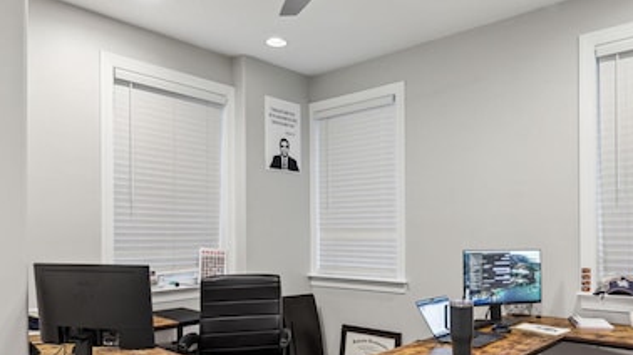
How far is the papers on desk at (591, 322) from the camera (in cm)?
295.5
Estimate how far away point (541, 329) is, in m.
2.907
